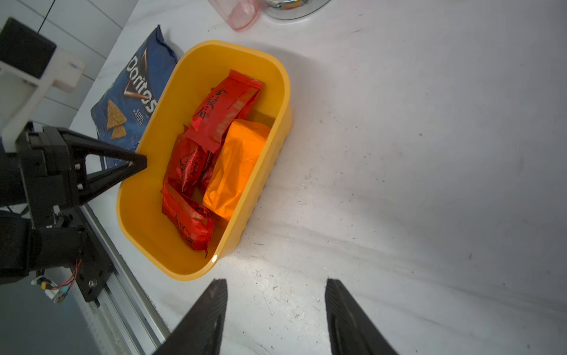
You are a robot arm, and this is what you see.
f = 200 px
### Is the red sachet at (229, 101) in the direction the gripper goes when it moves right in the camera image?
no

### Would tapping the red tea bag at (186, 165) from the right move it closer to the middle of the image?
no

